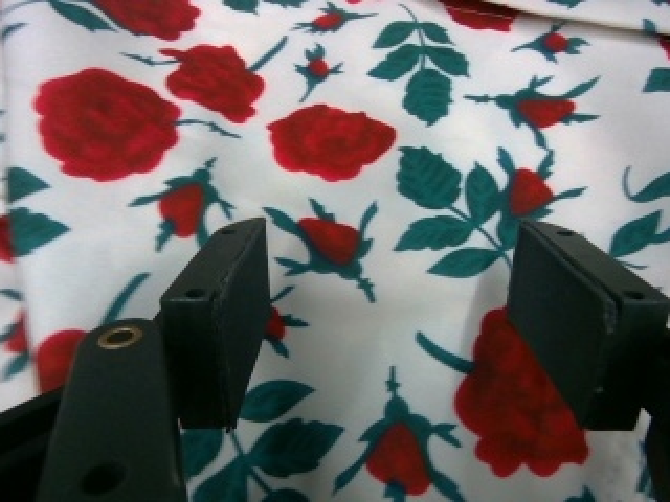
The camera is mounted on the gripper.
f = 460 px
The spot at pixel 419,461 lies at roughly 12 centimeters from the camera.
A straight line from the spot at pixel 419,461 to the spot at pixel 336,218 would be 7 centimeters long.
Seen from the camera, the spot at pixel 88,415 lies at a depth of 6 centimeters.
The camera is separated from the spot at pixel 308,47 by 15 centimeters.
